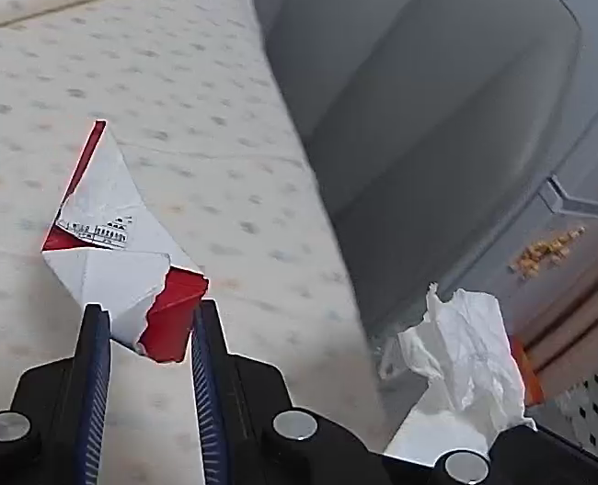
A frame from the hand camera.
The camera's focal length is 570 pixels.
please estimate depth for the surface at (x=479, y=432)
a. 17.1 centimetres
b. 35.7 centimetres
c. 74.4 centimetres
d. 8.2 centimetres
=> a
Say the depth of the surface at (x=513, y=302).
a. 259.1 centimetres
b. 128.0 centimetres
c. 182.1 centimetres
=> b
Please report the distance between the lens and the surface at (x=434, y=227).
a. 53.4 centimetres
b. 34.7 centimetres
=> a
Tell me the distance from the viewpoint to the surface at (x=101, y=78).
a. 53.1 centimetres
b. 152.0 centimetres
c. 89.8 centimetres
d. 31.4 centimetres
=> d
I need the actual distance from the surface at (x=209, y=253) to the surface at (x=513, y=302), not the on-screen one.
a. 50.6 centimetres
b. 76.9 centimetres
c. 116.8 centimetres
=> c
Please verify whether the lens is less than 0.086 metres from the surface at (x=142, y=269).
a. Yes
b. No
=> b
